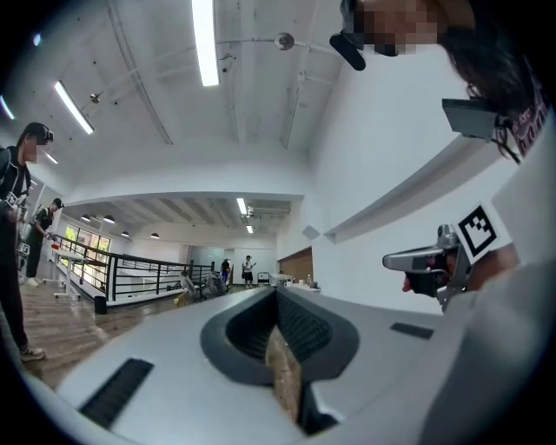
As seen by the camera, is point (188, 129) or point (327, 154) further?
point (188, 129)

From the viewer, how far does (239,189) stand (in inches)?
75.28

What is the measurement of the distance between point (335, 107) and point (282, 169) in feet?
3.960

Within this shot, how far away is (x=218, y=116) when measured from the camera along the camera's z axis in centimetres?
177.5

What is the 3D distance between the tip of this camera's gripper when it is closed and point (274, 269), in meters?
6.779

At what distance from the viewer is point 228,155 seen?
2.100m

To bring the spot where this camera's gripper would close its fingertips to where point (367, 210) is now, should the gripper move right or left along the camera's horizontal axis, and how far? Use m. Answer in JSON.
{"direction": "right", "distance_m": 0.780}

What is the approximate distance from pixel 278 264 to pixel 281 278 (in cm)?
282.6

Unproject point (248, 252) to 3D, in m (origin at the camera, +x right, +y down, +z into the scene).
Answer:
(-1.402, 1.548, 6.543)

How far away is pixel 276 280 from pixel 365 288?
3130 mm

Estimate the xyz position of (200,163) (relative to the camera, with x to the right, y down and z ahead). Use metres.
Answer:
(-1.317, -1.032, 2.002)

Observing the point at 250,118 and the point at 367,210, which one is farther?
the point at 250,118

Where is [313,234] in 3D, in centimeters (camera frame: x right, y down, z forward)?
(55.7, 17.4, 187.3)

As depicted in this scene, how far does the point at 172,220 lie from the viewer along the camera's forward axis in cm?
596.7

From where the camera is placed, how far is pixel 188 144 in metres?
2.108

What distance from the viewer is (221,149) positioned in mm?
2121

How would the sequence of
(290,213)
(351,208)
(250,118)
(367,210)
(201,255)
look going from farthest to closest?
(201,255)
(290,213)
(250,118)
(351,208)
(367,210)

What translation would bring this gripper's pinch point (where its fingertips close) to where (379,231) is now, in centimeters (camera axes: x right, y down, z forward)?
(87.6, 2.5, 83.0)

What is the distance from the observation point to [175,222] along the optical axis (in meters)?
6.257

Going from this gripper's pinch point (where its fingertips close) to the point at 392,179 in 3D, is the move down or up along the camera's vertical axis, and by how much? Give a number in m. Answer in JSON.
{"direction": "up", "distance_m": 0.334}

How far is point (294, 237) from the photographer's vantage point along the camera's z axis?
337.5 cm

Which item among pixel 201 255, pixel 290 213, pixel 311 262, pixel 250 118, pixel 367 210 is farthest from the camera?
pixel 201 255

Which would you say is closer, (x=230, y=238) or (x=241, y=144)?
(x=241, y=144)

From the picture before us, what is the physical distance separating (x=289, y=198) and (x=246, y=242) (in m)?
5.036

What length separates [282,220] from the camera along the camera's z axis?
5.393 m

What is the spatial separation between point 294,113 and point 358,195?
156.9 centimetres

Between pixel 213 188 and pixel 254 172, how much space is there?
69.4 cm
